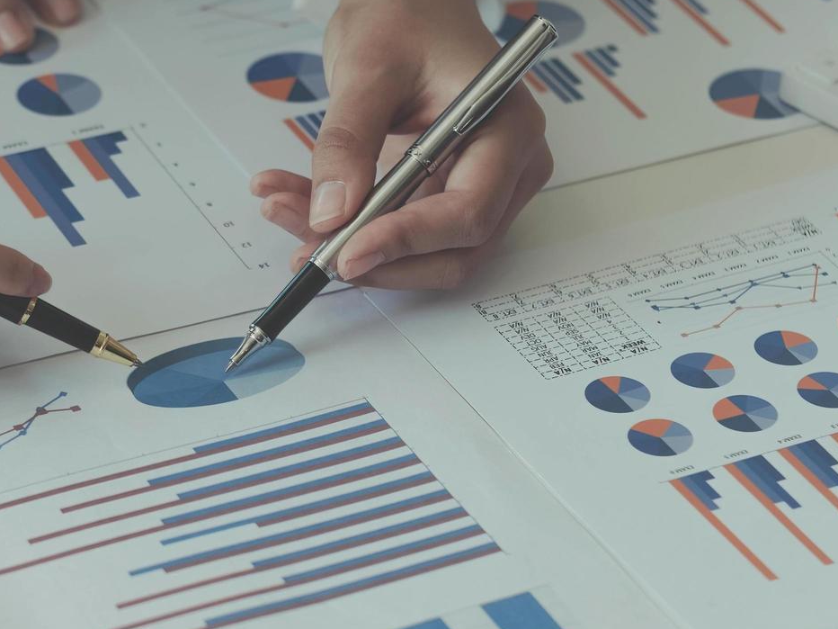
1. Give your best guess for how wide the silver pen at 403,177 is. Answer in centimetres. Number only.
0.9
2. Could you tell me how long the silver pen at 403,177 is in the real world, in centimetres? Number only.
13.2
